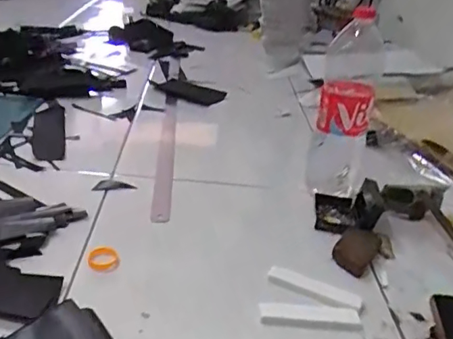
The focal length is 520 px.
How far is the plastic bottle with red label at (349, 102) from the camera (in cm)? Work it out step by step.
Edges: (366, 6), (331, 196)
Actual span ≈ 31.4 cm
Apparent span = √((366 - 331)² + (196 - 6)²) = 193 px
Depth = focal length × actual span / apparent span = 520 × 31.4 / 193 = 84.6 cm
